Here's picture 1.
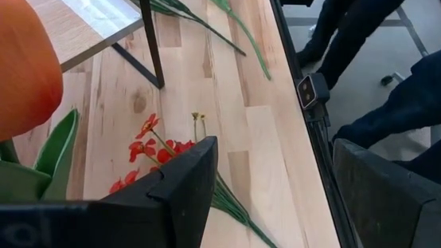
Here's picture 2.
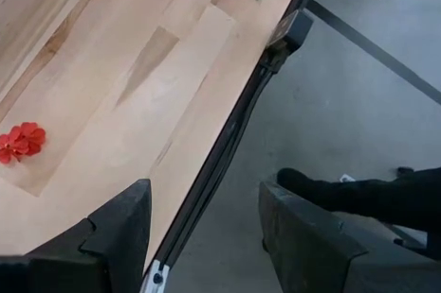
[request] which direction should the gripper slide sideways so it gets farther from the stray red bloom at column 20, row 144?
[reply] right
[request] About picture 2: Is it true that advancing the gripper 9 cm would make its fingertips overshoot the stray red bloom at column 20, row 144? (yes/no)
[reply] no
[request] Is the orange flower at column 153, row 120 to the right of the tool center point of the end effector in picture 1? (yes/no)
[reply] no
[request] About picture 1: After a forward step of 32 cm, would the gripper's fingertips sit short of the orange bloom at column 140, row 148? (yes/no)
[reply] no
